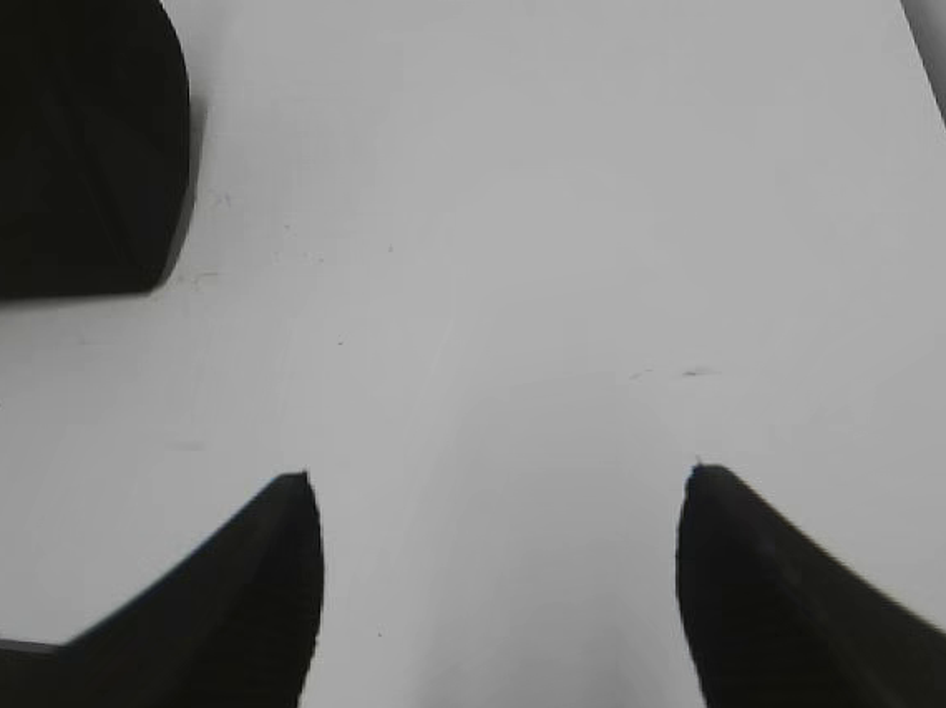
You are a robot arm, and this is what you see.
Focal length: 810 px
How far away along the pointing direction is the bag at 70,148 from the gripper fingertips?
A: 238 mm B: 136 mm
A
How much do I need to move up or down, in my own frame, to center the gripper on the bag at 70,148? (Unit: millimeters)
Up: 18 mm.
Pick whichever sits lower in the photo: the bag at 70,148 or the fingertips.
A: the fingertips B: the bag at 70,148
A
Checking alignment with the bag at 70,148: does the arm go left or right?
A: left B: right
A
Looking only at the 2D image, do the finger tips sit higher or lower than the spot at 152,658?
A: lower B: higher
B
